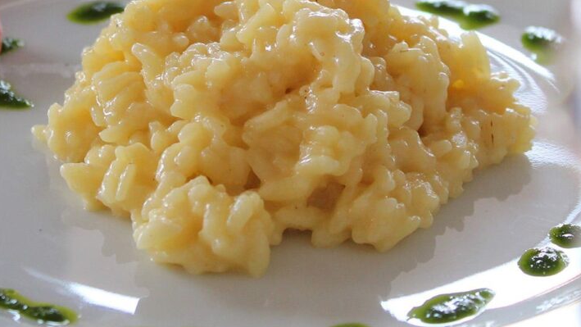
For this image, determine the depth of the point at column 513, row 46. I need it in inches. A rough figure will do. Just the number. 19
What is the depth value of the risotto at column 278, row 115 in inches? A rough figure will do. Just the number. 16
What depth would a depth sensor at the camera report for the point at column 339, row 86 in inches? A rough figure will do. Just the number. 16
